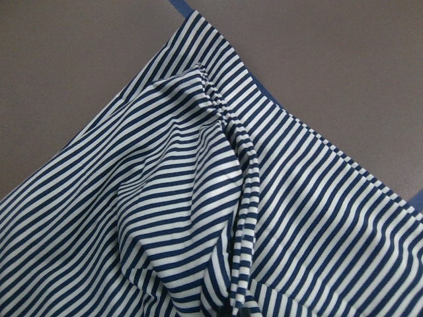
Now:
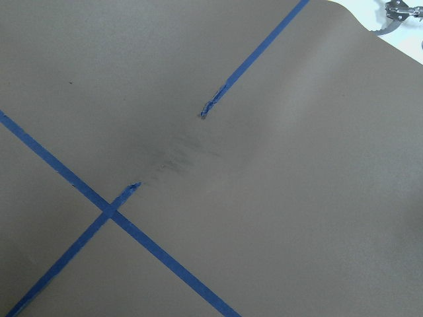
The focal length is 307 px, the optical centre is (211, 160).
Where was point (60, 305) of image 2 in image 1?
out of view
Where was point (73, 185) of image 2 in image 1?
out of view
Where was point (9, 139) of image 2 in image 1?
out of view
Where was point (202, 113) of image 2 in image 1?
out of view
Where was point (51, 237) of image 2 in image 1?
out of view
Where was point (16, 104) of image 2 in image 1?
out of view
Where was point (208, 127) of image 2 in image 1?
out of view
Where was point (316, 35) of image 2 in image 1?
out of view
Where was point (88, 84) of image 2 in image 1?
out of view
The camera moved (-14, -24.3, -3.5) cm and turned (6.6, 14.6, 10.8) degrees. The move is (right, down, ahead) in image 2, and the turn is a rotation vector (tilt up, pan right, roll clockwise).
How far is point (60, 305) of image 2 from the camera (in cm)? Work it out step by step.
Same point in image 1: out of view, so can't triangulate
Depth by eye ≈ 28.5 cm
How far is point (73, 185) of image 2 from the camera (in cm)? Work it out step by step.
Same point in image 1: out of view, so can't triangulate
Depth by eye ≈ 32.5 cm
